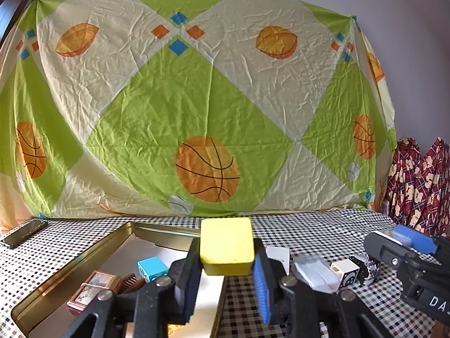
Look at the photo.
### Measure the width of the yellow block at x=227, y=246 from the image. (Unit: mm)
30mm or so.

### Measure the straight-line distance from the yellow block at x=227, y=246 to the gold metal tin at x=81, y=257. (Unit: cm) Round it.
approx 23cm

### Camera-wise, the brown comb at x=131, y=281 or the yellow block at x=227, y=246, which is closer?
The yellow block, I think.

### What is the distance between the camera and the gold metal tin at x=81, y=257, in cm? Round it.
About 21cm.

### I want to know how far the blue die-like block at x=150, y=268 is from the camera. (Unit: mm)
229mm.

